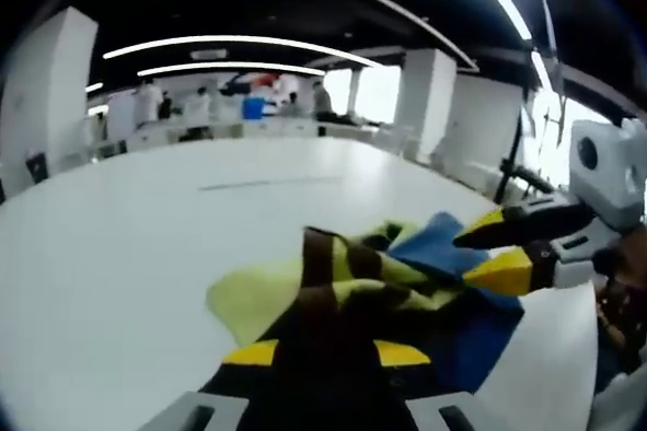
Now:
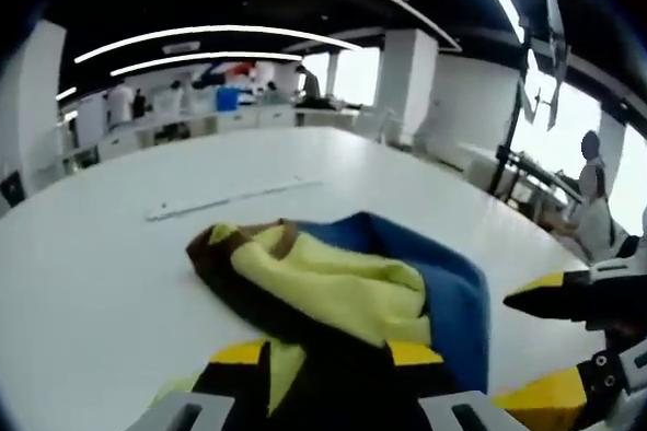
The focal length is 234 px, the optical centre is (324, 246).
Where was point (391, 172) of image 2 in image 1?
[402, 176]
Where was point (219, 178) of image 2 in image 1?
[258, 168]
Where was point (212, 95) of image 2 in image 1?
[239, 104]
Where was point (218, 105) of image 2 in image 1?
[244, 114]
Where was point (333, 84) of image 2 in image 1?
[354, 101]
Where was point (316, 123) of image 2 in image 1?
[338, 136]
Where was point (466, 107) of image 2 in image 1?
[483, 128]
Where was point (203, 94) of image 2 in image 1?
[229, 102]
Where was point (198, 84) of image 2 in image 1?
[224, 92]
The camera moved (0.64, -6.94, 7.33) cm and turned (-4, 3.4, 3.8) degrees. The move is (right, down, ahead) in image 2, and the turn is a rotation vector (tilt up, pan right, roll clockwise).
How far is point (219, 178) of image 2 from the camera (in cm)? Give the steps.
Same point in image 1: (258, 168)
Lens distortion: too large to triangulate
Depth by eye ≈ 38.4 cm
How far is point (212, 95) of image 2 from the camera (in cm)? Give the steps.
Same point in image 1: (239, 104)
Lens distortion: too large to triangulate
Depth by eye ≈ 168.2 cm
